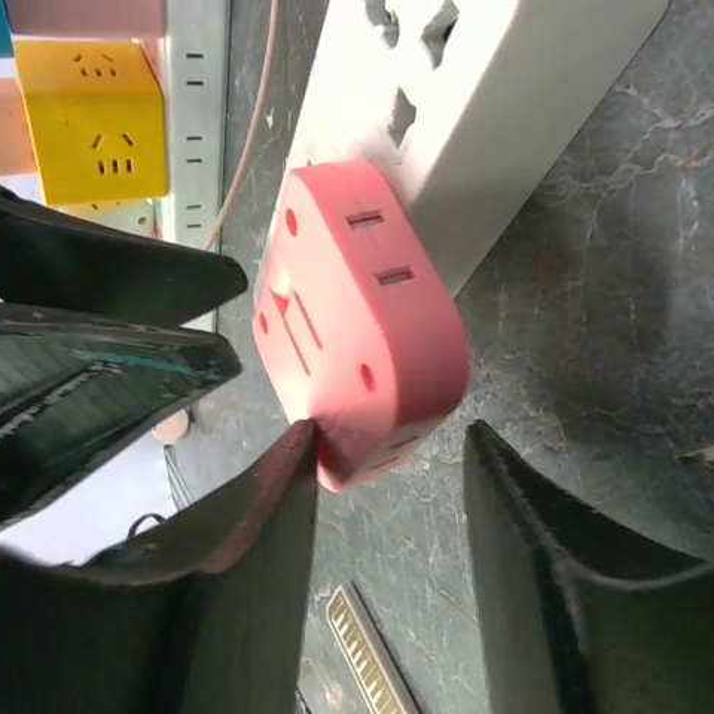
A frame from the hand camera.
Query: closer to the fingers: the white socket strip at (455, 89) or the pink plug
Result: The pink plug.
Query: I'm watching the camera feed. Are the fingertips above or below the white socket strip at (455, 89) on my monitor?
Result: Below.
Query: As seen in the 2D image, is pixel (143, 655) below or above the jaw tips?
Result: Below.
